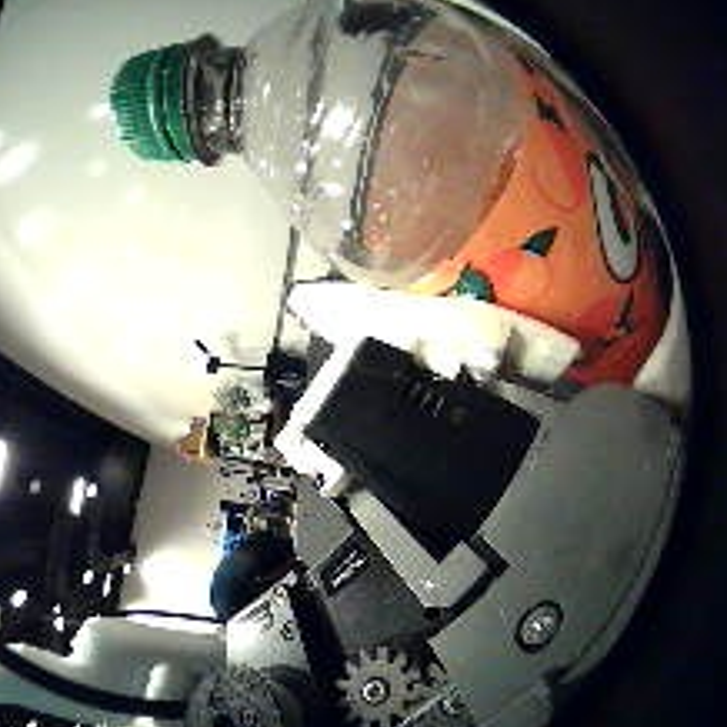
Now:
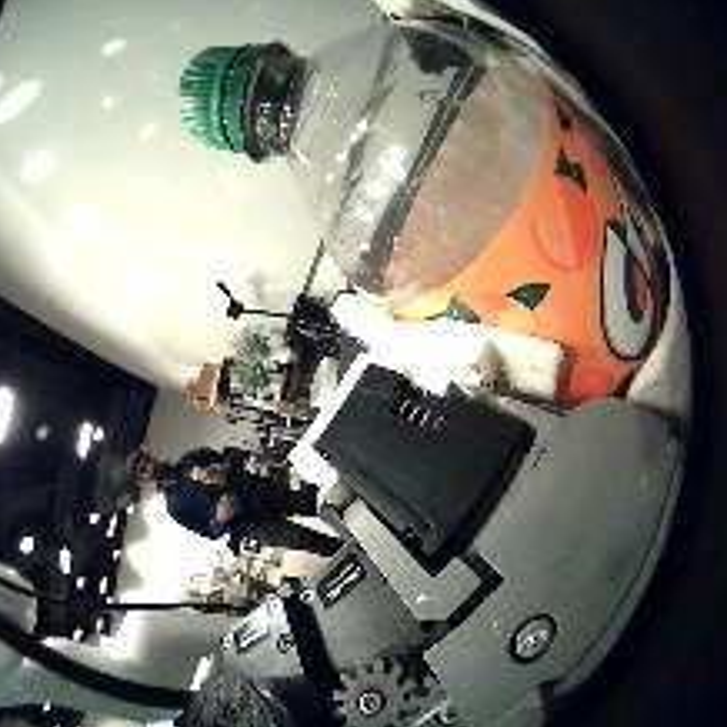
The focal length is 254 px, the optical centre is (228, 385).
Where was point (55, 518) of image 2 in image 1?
[47, 572]
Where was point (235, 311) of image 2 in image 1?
[214, 366]
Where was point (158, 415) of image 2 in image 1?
[152, 472]
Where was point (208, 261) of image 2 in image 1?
[186, 321]
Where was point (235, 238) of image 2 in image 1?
[207, 300]
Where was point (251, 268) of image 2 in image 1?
[225, 326]
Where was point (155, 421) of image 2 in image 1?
[149, 479]
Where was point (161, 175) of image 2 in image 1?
[139, 246]
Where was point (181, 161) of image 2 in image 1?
[154, 235]
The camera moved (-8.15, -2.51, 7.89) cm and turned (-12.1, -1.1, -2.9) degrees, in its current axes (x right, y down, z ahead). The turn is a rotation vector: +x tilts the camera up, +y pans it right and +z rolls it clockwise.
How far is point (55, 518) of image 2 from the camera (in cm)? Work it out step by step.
Match in image 1: (47, 572)
Lens distortion: too large to triangulate
Depth ≈ 349.5 cm
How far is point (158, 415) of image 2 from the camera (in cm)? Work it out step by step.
Match in image 1: (152, 472)
Lens distortion: small
Corrected for the turn = (152, 472) rotated by (12.1, 1.1, 2.9) degrees = (158, 411)
Parallax in y = 411 − 415 = -4 px, too small to triangulate
Depth ≈ 613.1 cm
